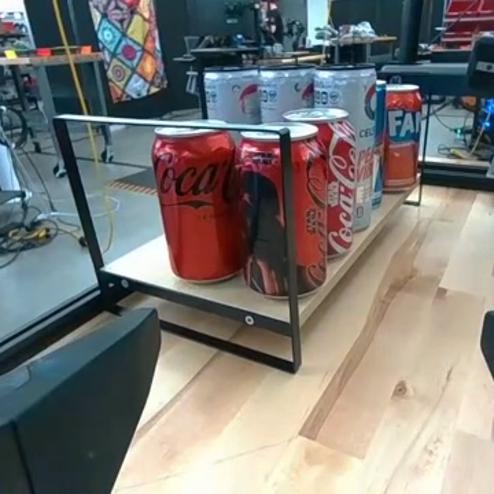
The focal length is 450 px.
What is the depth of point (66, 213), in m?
3.04
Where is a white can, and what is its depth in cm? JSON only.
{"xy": [286, 81], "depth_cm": 41.1}
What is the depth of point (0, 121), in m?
2.96
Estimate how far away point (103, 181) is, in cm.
369.6
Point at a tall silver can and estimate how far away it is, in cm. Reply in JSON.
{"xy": [231, 81], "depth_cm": 43.3}
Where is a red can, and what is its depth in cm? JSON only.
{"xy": [258, 163], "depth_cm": 29.0}
